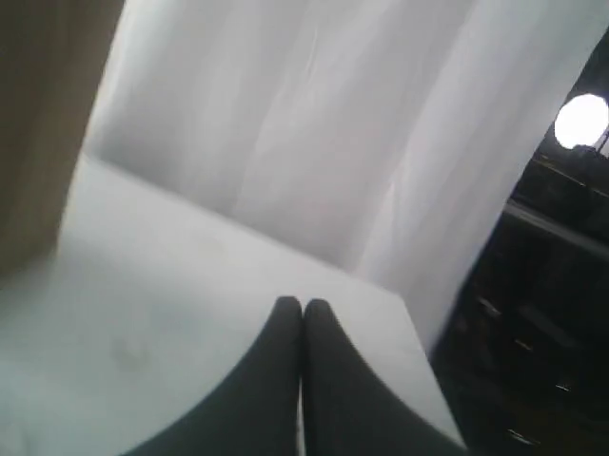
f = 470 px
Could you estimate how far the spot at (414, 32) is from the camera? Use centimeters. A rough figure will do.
69
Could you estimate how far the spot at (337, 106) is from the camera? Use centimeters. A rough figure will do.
73
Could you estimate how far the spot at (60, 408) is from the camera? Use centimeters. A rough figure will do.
33
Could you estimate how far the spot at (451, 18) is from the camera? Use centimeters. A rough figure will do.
68
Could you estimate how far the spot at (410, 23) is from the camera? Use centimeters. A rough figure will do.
69
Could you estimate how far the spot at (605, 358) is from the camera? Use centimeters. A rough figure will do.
172
